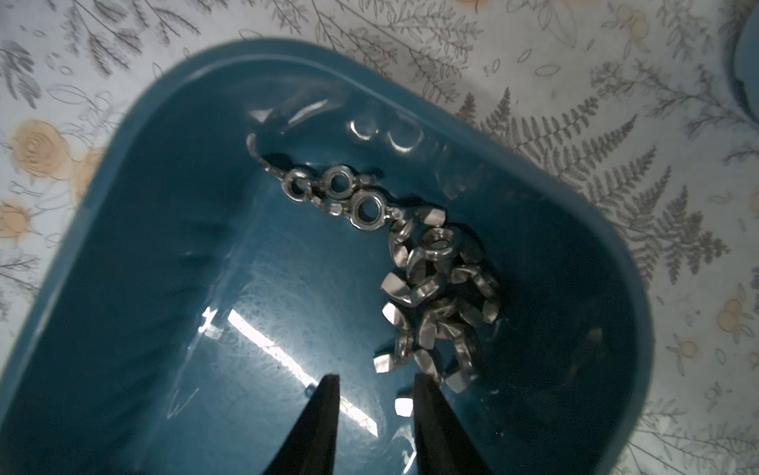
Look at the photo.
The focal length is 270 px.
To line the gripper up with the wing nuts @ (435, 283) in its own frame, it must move 1.6 cm up.
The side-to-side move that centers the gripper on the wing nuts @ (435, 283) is 2.6 cm right.
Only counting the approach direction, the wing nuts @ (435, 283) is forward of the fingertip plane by 3.7 cm.
